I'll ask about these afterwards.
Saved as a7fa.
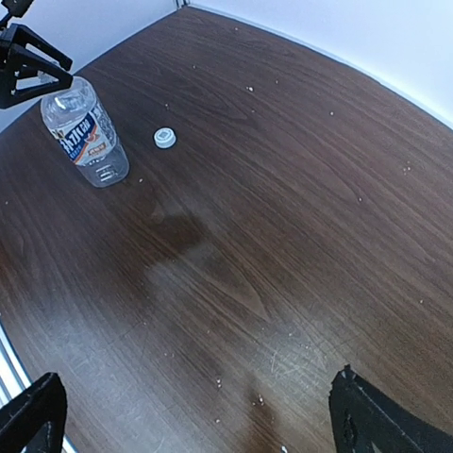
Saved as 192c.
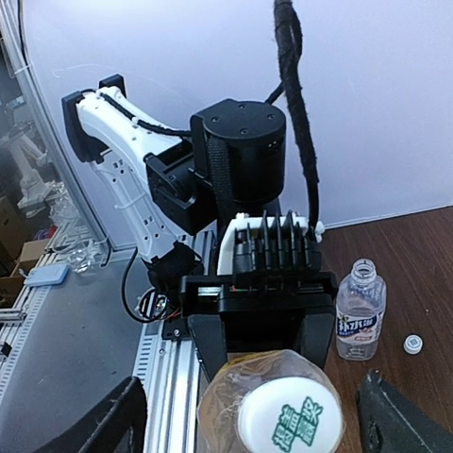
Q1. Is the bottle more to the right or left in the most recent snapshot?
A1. right

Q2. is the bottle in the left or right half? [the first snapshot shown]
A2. left

